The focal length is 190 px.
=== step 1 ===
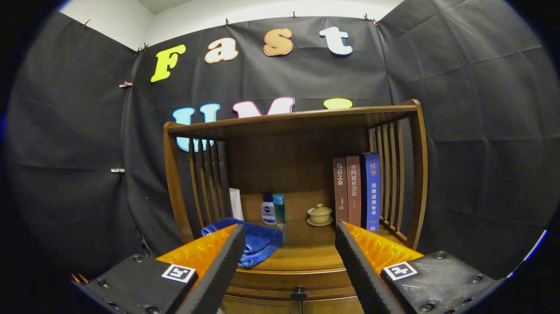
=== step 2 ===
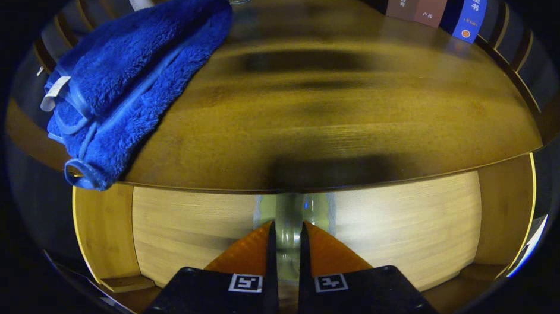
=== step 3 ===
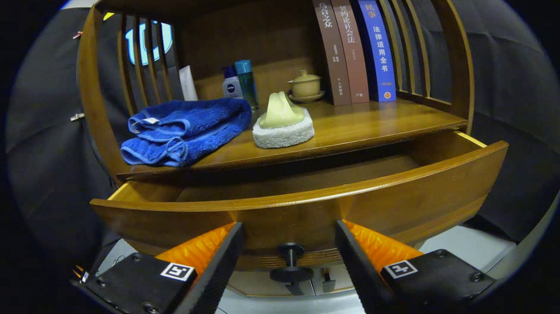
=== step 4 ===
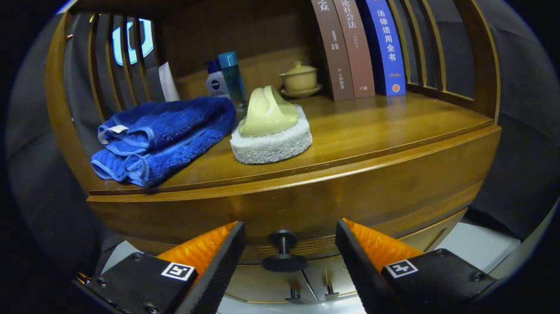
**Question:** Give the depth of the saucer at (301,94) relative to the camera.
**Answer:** Somewhere near 35.0 cm.

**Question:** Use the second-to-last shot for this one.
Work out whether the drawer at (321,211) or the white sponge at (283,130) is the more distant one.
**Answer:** The white sponge is farther.

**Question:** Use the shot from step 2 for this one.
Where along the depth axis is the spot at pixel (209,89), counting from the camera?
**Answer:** About 11.2 cm from the camera.

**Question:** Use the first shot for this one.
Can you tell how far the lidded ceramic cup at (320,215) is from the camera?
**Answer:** Estimated at 59.2 cm.

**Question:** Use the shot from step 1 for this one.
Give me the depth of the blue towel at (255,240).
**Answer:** Estimated at 44.4 cm.

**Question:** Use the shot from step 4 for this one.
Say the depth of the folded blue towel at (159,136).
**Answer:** 16.6 cm.

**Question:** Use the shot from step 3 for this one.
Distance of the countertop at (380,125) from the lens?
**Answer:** The depth is 21.9 cm.

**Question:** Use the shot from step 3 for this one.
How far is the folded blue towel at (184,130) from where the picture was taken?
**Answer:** It's about 22.6 cm away.

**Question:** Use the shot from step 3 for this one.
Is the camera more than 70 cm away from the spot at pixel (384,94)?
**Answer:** no

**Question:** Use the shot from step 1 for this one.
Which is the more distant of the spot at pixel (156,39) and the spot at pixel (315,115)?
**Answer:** The spot at pixel (156,39) is further.

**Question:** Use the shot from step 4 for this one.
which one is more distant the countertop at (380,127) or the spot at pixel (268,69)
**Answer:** The more distant is the spot at pixel (268,69).

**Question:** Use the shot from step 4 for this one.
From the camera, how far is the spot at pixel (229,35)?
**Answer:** I'd estimate 36.8 cm.

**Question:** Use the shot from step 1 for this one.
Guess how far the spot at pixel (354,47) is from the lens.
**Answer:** 113.0 cm or so.

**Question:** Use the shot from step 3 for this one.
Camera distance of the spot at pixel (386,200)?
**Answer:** It's roughly 12.8 cm from the lens.

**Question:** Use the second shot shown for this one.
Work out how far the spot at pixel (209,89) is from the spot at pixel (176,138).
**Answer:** About 4.2 cm, straight-line.

